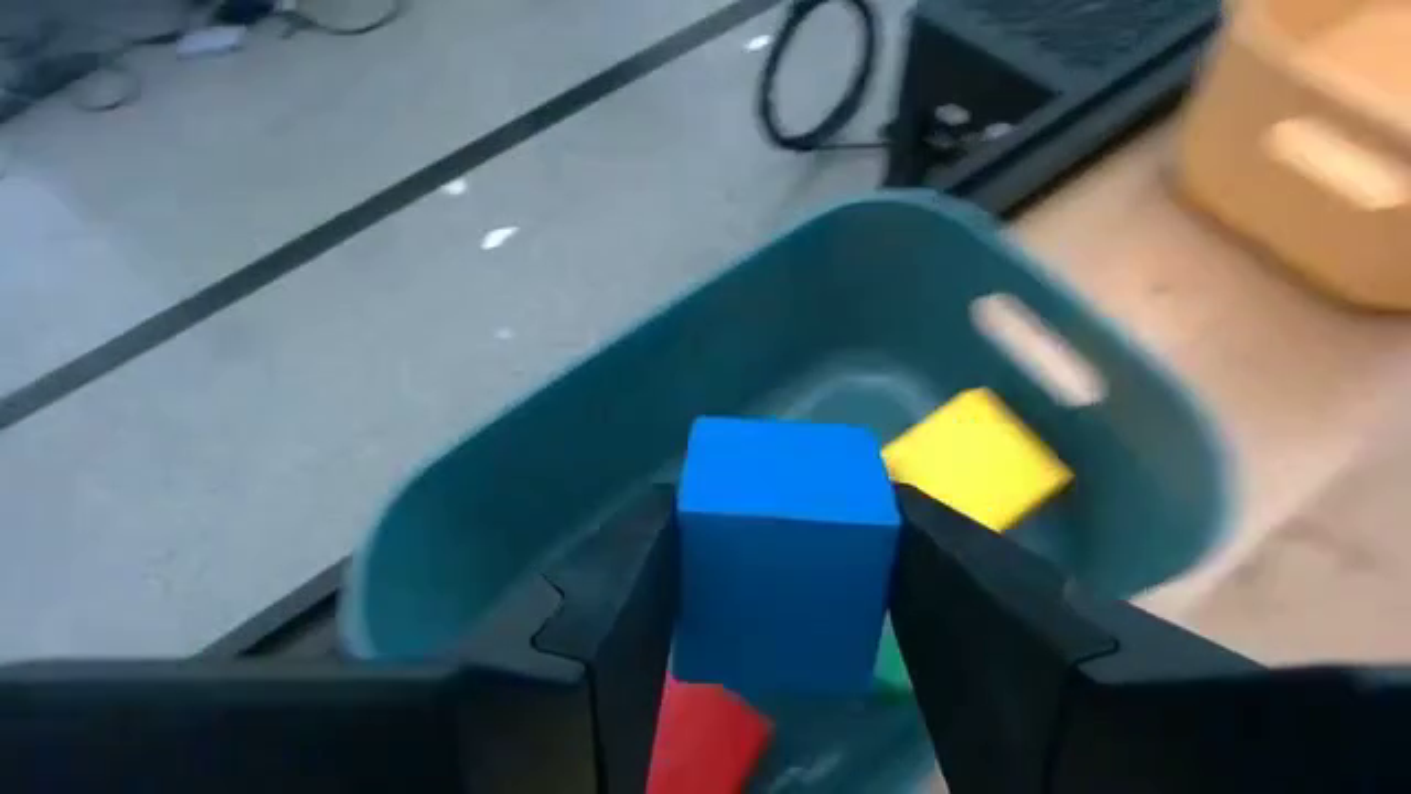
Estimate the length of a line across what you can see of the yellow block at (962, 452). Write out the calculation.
Physical size: about 3.0 cm
Endpoints: (927, 415), (1022, 517)
Size in pixels = sqrt((1022 - 927)^2 + (517 - 415)^2) = 139 px
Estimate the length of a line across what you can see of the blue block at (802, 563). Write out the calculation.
Physical size: about 2.8 cm
Endpoints: (679, 558), (892, 568)
Size in pixels = sqrt((892 - 679)^2 + (568 - 558)^2) = 213 px
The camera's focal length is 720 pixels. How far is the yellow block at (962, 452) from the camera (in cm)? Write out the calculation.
Depth = focal length * physical size / size in pixels = 720 * 3.0 / 139 = 15.5 cm
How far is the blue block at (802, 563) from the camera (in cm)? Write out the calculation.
Depth = focal length * physical size / size in pixels = 720 * 2.8 / 213 = 9.5 cm
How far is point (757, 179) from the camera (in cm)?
130.2
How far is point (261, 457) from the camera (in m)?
1.124
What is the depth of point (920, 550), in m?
0.088
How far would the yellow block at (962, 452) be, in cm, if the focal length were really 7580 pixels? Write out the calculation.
Depth = focal length * physical size / size in pixels = 7580 * 3.0 / 139 = 163.6 cm
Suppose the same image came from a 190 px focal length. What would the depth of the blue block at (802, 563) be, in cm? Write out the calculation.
Depth = focal length * physical size / size in pixels = 190 * 2.8 / 213 = 2.5 cm
